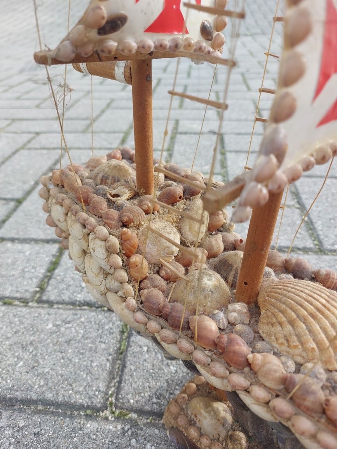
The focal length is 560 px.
Q: Work out which of the seashell at <202, 291> and the wooden dowel at <143, 123> is closer to the camera.
A: The seashell
Q: Tell me the distance from the viewpoint to the paving stone at <148, 377>.
A: 0.429 m
Q: Less than 0.13 m from the camera: is that where the snail shell at <305, 394> is? (Y/N)
A: N
Q: What's nearer the camera in this picture, the point at <164, 29> or the point at <60, 273>?
A: The point at <164, 29>
Q: between the scallop shell at <192, 225> and the point at <324, 63> which is further from camera
A: The scallop shell at <192, 225>
